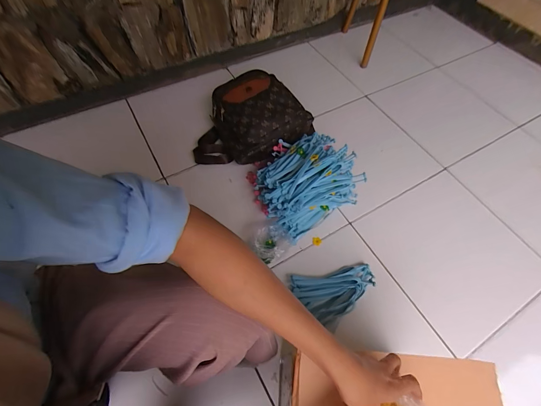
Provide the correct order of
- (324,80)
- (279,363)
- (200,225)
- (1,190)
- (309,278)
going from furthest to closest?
(324,80)
(309,278)
(279,363)
(200,225)
(1,190)

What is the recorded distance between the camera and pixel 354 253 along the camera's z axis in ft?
2.368

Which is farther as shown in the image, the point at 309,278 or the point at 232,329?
the point at 309,278

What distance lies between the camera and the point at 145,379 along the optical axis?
559 mm

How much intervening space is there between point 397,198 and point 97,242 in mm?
794

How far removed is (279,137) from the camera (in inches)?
30.69

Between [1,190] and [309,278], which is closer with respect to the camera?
[1,190]

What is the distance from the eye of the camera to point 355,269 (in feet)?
2.196

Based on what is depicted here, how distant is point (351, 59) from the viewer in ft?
3.905

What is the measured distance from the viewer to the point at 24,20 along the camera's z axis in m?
0.695

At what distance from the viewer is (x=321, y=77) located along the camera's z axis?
1054mm

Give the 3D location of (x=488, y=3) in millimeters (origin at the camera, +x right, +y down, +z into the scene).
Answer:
(952, -873, 1186)

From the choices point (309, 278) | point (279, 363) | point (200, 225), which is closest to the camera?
point (200, 225)

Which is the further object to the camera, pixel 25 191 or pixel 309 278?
pixel 309 278

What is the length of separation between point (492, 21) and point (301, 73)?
0.989 meters

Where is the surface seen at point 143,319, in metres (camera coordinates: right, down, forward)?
(-0.132, 0.121, 0.283)

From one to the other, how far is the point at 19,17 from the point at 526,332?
5.073 feet

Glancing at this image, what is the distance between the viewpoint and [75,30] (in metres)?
0.755

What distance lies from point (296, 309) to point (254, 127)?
58.6 centimetres

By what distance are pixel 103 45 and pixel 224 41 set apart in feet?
1.278

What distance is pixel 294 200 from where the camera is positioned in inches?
26.22

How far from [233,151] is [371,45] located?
0.702 metres

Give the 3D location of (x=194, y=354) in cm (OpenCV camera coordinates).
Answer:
(-7.3, 14.7, 26.3)
